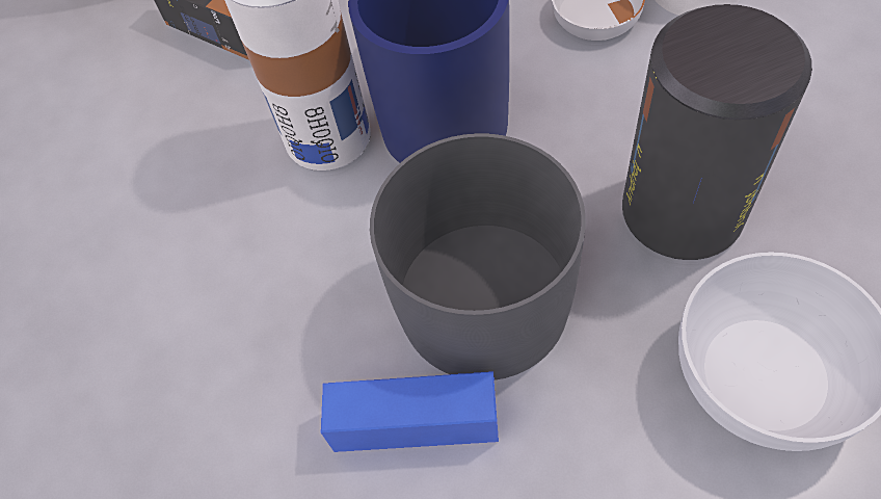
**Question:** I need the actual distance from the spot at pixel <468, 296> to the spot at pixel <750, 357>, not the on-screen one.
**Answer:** approx. 144 millimetres

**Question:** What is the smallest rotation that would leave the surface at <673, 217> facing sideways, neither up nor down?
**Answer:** approx. 0 degrees

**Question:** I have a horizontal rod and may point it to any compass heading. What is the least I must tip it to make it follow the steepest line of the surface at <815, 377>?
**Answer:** approx. 0 degrees

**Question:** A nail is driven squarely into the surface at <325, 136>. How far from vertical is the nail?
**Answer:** approx. 90 degrees

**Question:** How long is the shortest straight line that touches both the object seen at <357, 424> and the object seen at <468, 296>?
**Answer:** approx. 6 millimetres

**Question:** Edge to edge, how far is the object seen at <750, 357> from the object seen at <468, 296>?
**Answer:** approx. 50 millimetres

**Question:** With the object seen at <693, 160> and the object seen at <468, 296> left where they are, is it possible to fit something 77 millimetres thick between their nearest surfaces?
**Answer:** no

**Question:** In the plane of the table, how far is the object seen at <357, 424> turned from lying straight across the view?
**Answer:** approx. 2 degrees

